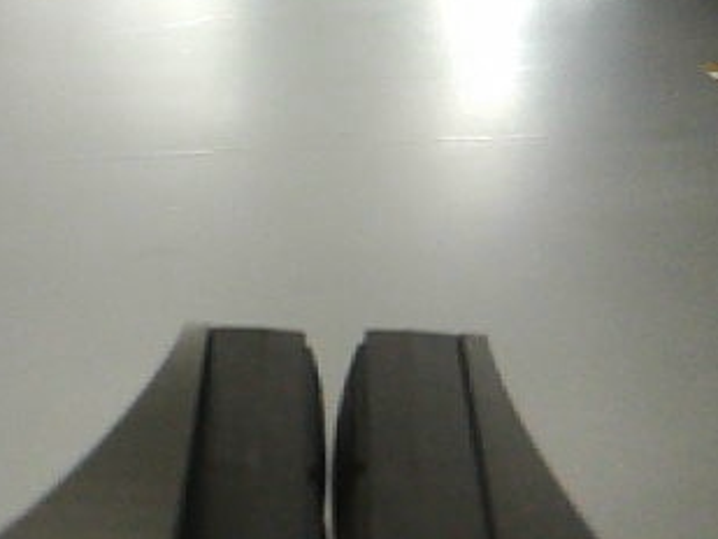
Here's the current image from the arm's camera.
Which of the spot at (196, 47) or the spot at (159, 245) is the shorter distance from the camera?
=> spot at (159, 245)
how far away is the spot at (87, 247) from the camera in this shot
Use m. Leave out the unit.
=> 1.81
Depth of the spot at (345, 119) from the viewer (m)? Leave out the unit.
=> 2.20
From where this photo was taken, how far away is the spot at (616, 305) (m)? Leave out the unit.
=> 1.73
